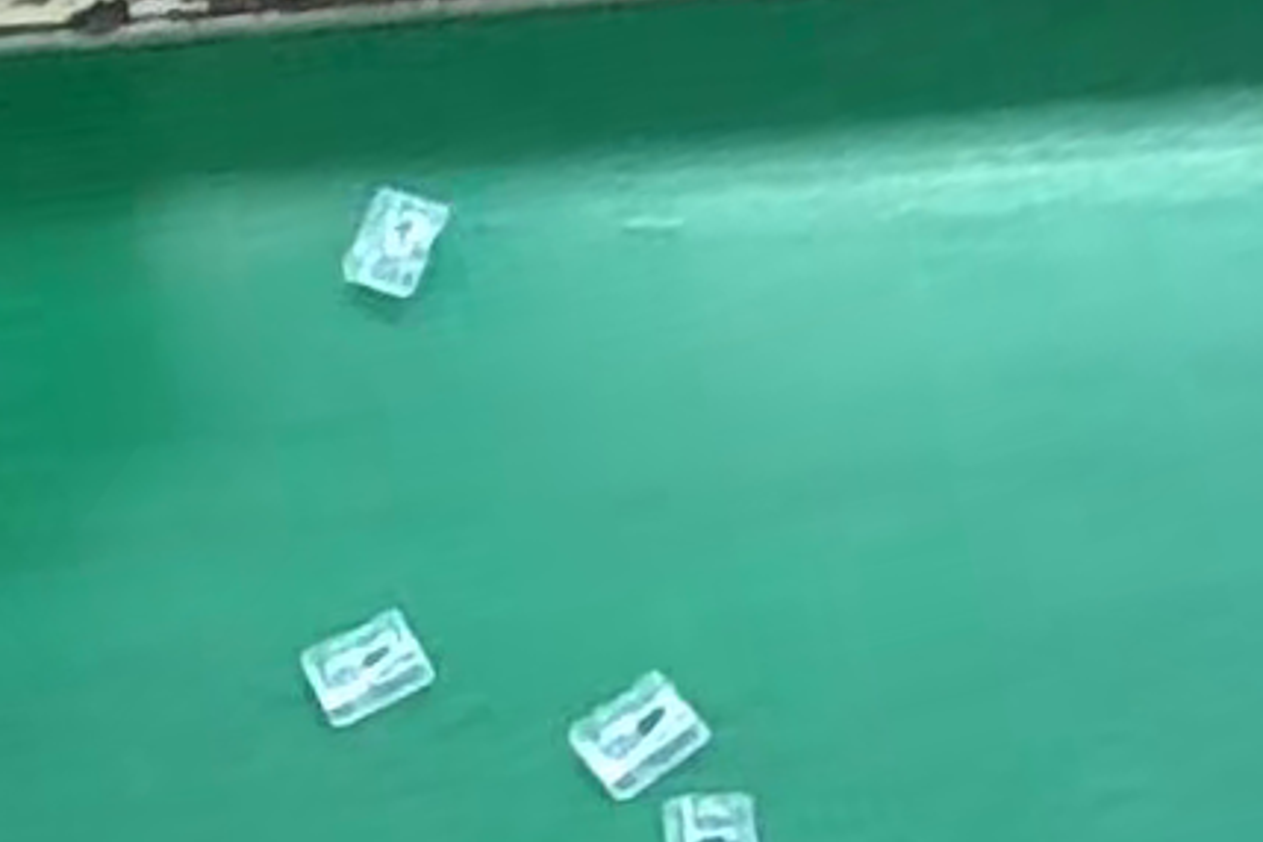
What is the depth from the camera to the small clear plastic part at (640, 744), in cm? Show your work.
Edges: (587, 774), (690, 701)
True size across the line of sight ≈ 2.2 cm
Apparent size = √((690 - 587)² + (774 - 701)²) = 126 px
Focal length ≈ 2120 px
Distance = focal length · true size / apparent size = 2120 · 2.2 / 126 = 37.0 cm
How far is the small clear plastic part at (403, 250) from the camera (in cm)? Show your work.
Edges: (416, 193), (372, 295)
True size across the line of sight ≈ 2.3 cm
Apparent size = √((416 - 372)² + (295 - 193)²) = 111 px
Distance = focal length · true size / apparent size = 2120 · 2.3 / 111 = 43.9 cm
